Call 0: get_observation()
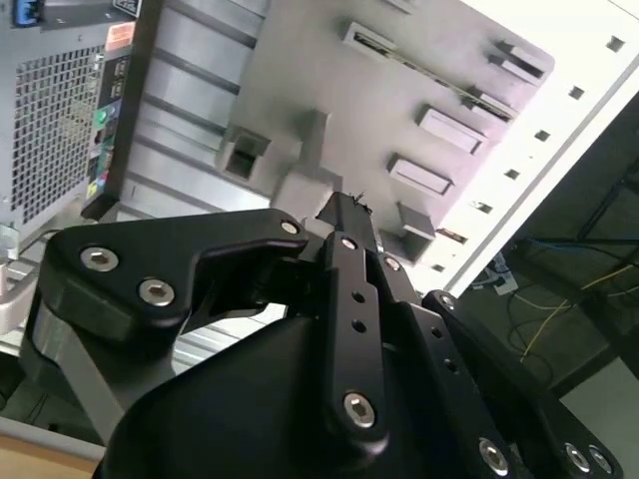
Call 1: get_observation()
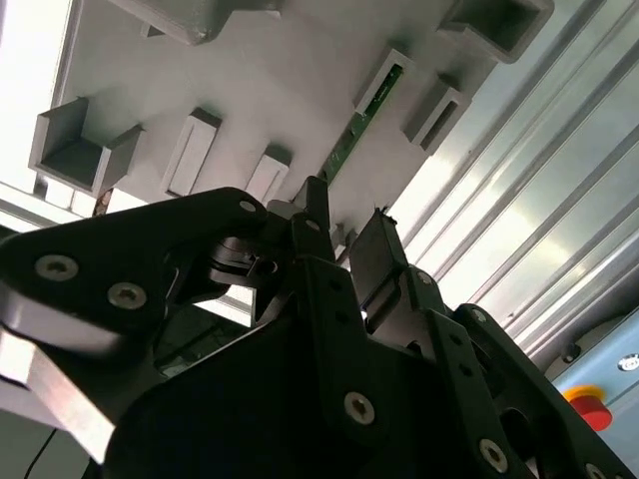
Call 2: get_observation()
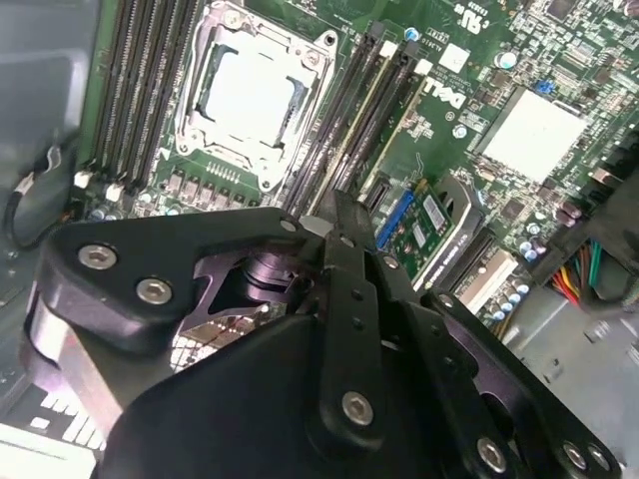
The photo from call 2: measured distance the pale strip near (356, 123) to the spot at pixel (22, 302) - 21.5 cm
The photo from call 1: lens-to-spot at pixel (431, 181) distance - 26.2 cm
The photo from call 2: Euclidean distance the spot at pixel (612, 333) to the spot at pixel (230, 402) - 24.7 cm
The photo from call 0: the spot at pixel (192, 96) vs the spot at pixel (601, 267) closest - the spot at pixel (192, 96)
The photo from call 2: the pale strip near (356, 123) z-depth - 23.6 cm
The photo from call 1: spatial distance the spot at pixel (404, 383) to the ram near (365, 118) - 16.7 cm
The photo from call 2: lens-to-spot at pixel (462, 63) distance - 22.1 cm
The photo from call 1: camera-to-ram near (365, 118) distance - 21.8 cm
